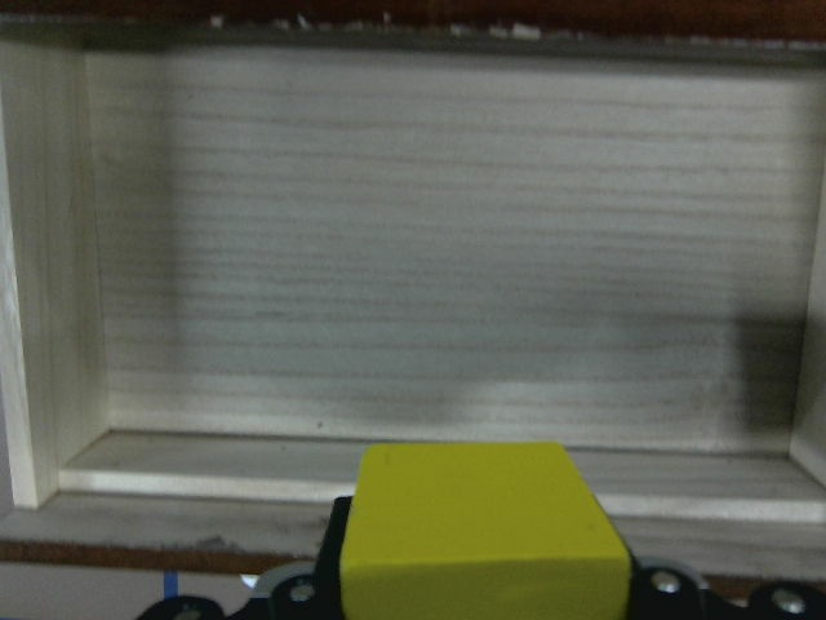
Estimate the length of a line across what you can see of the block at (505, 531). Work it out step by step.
Physical size ~ 5.2 cm
Opposite edges: (346, 531), (616, 531)
Apparent size = 616 - 346 = 270 px
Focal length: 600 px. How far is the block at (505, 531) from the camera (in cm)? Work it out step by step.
Depth = focal length * physical size / apparent size = 600 * 5.2 / 270 = 11.6 cm
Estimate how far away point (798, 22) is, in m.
0.145
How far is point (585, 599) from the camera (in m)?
0.108
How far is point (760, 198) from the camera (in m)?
0.209
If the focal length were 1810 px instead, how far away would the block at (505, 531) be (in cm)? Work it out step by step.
Depth = focal length * physical size / apparent size = 1810 * 5.2 / 270 = 34.9 cm
